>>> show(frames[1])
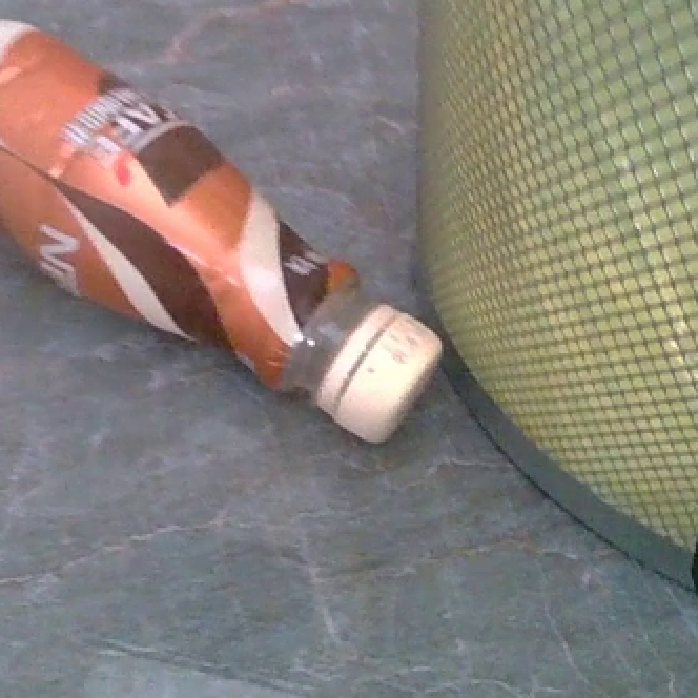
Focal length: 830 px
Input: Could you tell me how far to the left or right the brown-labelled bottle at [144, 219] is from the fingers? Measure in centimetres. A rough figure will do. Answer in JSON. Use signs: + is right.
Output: {"right_cm": -4}
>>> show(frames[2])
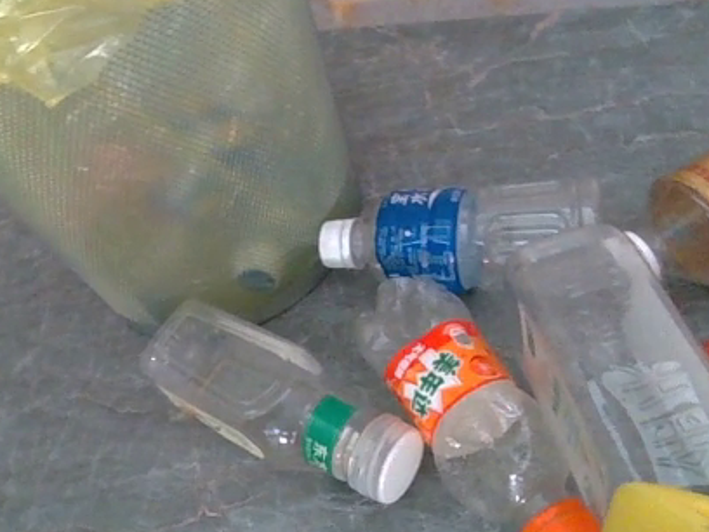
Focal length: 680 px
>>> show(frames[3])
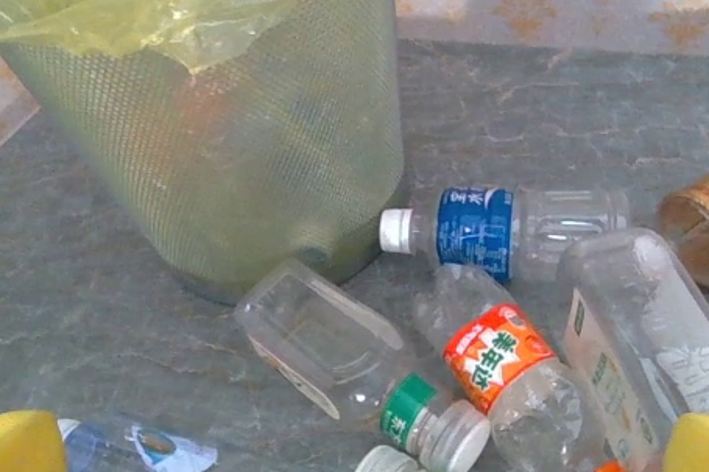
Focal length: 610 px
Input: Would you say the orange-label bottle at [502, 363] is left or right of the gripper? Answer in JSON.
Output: {"estimate": "right"}
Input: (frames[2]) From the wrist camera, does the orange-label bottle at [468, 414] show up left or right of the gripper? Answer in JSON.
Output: {"estimate": "right"}
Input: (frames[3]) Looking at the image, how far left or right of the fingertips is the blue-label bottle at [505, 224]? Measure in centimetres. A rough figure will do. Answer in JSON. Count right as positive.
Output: {"right_cm": 9}
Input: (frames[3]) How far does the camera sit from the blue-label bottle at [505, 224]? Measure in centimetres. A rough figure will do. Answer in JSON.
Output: {"estimate_cm": 38}
